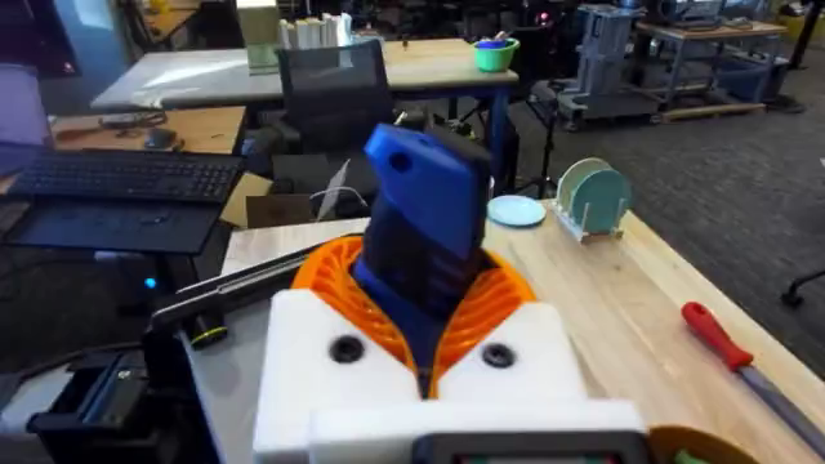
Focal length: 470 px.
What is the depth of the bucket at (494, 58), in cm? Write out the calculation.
Physical size: about 15.7 cm
Edges: (476, 57), (512, 54)
Apparent size = sqrt((512 - 476)^2 + (57 - 54)^2) = 36 px
Depth = focal length * physical size / apparent size = 470 * 15.7 / 36 = 205.0 cm
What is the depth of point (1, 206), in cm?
102.7
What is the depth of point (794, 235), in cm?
249.6
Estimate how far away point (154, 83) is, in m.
2.186
